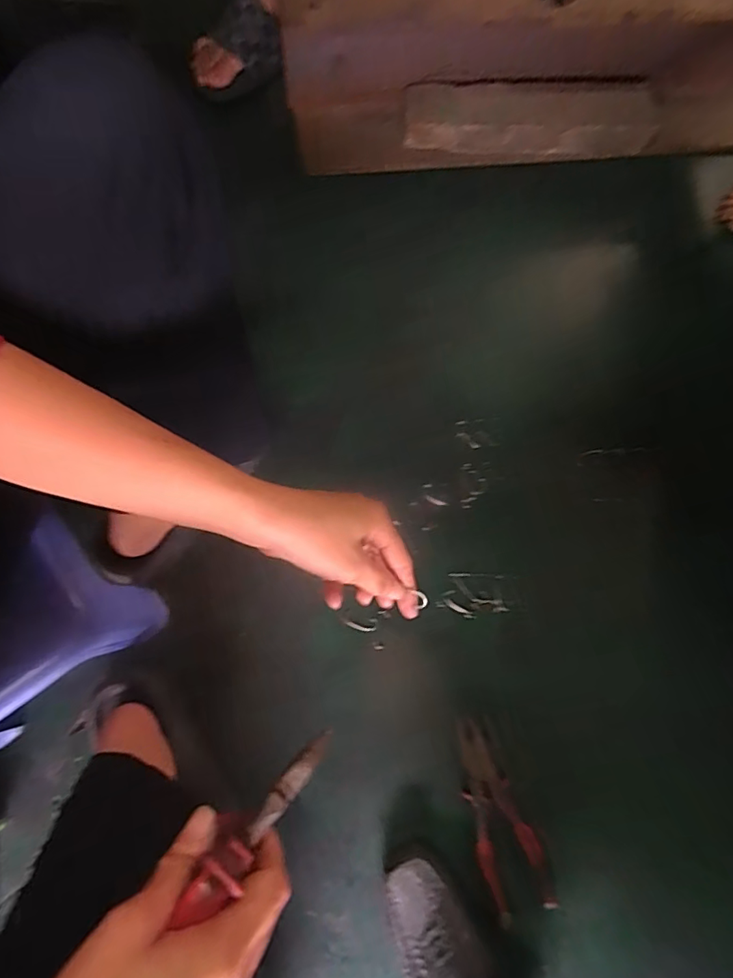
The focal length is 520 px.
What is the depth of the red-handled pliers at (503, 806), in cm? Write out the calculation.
Edge pixels: (470, 716), (544, 908)
Real span parallel to the image plane ~ 22.1 cm
Span in the image = sqrt((544 - 470)**2 + (908 - 716)**2) = 206 px
Distance from the camera = focal length * real span / span in the image = 520 * 22.1 / 206 = 55.8 cm
